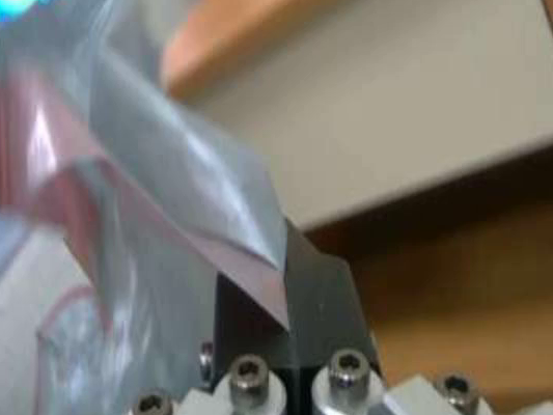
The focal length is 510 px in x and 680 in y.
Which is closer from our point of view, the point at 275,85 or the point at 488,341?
the point at 275,85

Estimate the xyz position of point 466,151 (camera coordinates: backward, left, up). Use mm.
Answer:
(-429, -156, 35)

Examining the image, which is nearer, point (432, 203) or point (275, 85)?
point (275, 85)

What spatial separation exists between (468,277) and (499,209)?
90mm

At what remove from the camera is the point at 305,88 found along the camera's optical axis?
1.433 feet

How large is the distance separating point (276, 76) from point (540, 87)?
0.661 ft

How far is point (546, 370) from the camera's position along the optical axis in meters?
0.528

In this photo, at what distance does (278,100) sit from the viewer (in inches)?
17.75

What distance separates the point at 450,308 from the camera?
63.9 cm

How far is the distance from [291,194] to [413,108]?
141 millimetres

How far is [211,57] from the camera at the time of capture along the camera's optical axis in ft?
1.451

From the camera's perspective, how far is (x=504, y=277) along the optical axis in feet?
2.030

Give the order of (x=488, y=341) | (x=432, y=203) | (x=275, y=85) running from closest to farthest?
(x=275, y=85)
(x=488, y=341)
(x=432, y=203)

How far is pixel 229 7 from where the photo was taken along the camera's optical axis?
0.517m

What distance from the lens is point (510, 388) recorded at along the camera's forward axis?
0.545 metres

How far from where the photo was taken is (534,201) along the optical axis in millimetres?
658

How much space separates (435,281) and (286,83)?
0.348 metres

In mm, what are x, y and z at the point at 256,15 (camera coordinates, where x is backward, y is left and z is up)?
(-422, 17, 121)

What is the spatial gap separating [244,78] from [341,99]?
8.6cm

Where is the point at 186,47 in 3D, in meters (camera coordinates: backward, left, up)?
(-0.529, 0.096, 0.128)

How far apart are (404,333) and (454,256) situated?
0.104 meters

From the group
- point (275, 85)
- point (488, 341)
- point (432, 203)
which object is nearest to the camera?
point (275, 85)
